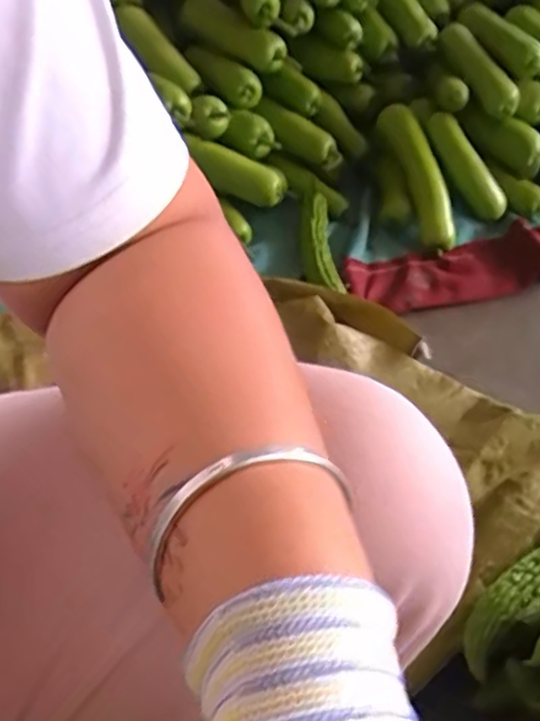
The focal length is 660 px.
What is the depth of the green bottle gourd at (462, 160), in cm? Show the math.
Edge pixels: (430, 115), (498, 219)
True size ≈ 21.6 cm
Size in pixels = √((498 - 430)² + (219 - 115)²) = 124 px
Distance from the camera = focal length · true size / size in pixels = 660 · 21.6 / 124 = 115.0 cm
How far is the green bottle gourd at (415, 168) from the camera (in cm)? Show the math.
Edge pixels: (390, 105), (448, 248)
True size ≈ 26.1 cm
Size in pixels = √((448 - 390)² + (248 - 105)²) = 154 px
Distance from the camera = focal length · true size / size in pixels = 660 · 26.1 / 154 = 111.9 cm
